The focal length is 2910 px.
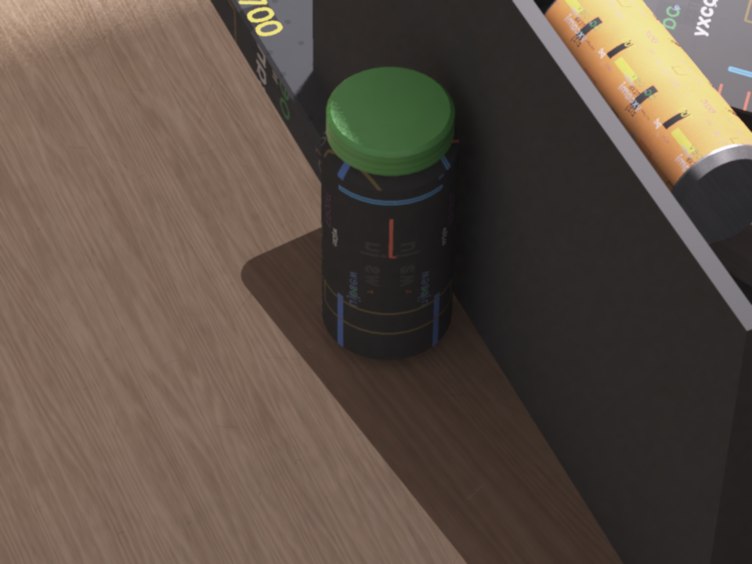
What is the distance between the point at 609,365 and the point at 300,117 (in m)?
0.304

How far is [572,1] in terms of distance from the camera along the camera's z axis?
129.6cm

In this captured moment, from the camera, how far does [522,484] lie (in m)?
1.293

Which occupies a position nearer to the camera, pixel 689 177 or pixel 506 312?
pixel 689 177

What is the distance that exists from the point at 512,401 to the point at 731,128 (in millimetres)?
176

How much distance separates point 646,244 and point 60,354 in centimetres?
143.6

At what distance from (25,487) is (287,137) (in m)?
0.460

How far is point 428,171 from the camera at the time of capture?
49.34 inches

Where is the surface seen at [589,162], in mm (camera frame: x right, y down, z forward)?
(85, -47, 1156)

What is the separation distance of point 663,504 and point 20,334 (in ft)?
4.585

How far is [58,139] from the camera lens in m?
2.685

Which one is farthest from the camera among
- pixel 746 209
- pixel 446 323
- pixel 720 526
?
pixel 446 323

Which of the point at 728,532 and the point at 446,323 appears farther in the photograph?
the point at 446,323

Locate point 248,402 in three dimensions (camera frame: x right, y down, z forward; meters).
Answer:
(-0.108, 0.102, 2.477)

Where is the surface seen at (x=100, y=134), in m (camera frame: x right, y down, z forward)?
(-0.254, -0.136, 2.690)

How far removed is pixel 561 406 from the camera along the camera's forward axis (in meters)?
1.276

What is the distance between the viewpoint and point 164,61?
2755 mm

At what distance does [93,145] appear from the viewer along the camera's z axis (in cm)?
268.0

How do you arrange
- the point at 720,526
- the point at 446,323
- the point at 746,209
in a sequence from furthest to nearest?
the point at 446,323 → the point at 746,209 → the point at 720,526

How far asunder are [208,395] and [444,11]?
125.2 cm

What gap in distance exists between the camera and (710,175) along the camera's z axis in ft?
3.999

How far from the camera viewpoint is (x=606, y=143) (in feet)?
3.718
